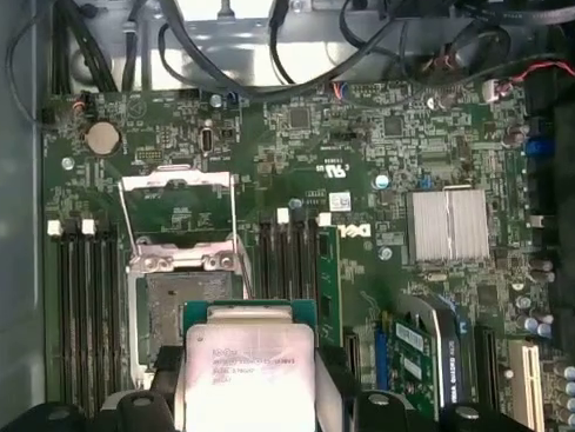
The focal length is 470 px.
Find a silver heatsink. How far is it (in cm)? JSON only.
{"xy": [448, 227], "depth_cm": 27.5}
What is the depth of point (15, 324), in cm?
25.4
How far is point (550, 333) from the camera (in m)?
0.277
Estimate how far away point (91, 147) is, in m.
0.287
